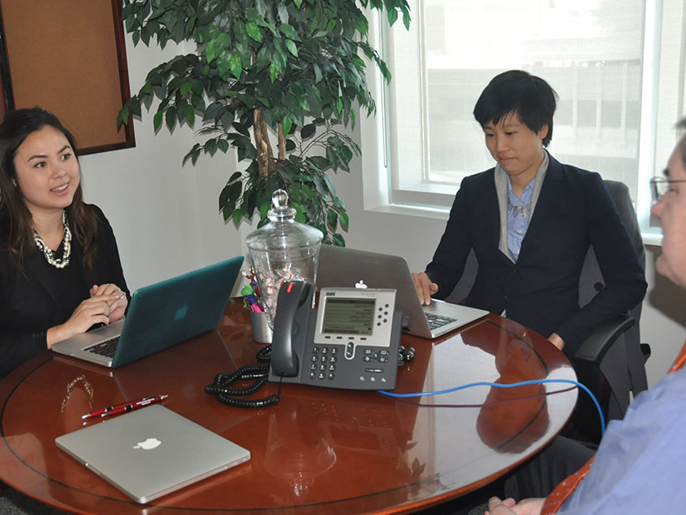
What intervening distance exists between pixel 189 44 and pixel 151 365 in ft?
7.65

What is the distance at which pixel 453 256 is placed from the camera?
2.64 metres

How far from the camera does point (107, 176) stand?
362cm

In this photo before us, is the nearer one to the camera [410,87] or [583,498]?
[583,498]

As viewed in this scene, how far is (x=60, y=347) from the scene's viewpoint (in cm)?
204

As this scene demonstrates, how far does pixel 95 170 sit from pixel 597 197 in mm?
2304

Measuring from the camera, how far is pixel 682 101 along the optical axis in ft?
9.05

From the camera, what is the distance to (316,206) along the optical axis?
3.16 meters

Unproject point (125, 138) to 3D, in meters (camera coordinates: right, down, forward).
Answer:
(-1.04, -0.57, 3.65)

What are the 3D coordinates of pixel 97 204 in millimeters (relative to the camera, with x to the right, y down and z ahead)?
(-1150, -248, 3586)

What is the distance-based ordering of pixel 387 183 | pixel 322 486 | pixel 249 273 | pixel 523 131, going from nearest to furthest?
pixel 322 486
pixel 249 273
pixel 523 131
pixel 387 183

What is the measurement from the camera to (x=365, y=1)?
304 cm

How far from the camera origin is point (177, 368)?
186 cm

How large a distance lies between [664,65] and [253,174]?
1664 mm

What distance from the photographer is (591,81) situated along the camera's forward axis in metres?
2.99

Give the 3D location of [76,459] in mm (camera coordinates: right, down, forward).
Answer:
(-497, 378, 1429)

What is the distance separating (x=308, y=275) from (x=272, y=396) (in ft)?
1.52

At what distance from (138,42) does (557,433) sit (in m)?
2.59

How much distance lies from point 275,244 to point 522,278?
87cm

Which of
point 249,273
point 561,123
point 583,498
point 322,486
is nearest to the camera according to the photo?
point 583,498

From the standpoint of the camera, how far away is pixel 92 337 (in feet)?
6.91

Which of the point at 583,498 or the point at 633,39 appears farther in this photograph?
the point at 633,39

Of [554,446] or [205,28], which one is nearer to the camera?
[554,446]
